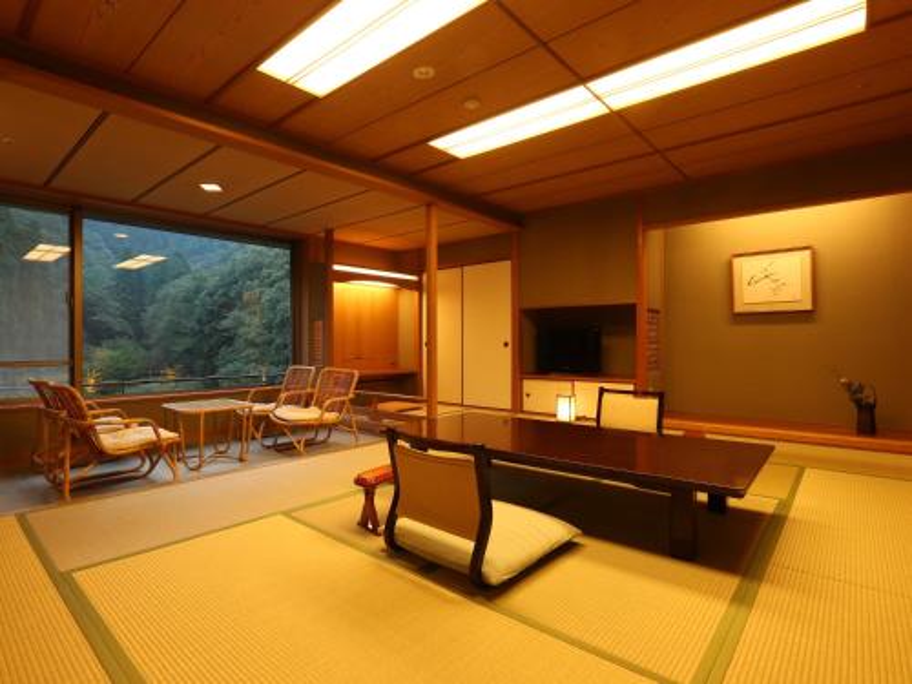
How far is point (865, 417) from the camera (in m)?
4.36
